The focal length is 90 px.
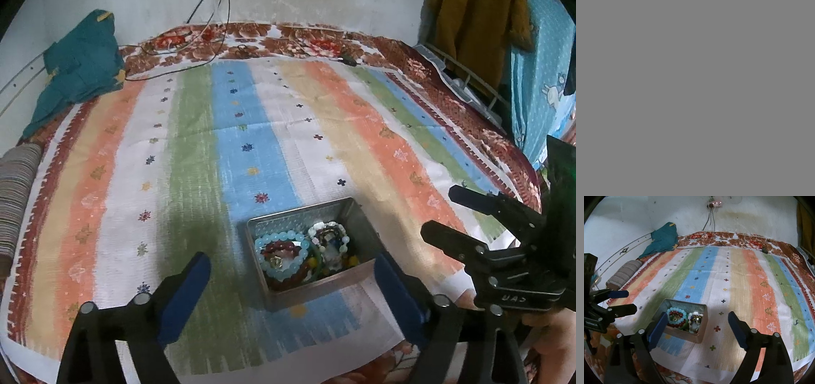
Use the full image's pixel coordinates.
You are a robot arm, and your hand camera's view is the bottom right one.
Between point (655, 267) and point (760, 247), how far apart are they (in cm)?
94.3

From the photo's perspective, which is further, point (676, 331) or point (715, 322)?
point (715, 322)

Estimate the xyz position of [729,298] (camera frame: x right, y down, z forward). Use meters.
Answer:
(0.112, 0.030, 0.316)

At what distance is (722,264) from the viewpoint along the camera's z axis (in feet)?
1.59

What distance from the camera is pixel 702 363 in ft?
0.52

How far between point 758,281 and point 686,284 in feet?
1.14

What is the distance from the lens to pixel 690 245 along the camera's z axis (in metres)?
0.82

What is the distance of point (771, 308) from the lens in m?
0.25

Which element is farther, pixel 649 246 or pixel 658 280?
pixel 649 246

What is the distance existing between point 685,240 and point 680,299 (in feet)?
2.76

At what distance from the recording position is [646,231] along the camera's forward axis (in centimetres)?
91.7

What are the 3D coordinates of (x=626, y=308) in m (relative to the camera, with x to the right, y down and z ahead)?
(-0.111, 0.026, 0.099)

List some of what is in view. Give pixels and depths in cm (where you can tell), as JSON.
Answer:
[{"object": "box", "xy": [701, 333]}, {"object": "striped roll", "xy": [625, 274], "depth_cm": 54.6}]

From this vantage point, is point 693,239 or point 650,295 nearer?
point 650,295

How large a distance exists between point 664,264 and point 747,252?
648 millimetres

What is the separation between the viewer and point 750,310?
0.27 meters

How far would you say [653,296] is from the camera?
1.228 feet

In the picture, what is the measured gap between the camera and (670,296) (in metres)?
0.36
